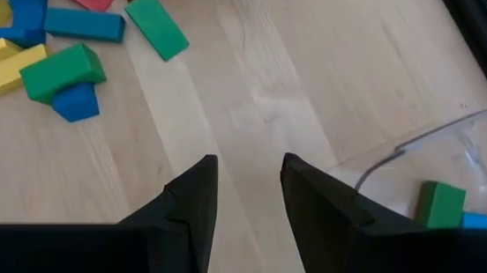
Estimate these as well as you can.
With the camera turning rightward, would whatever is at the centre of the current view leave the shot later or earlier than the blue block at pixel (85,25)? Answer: later
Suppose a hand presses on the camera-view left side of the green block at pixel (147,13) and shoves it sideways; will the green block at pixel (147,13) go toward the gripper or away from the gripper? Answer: toward the gripper
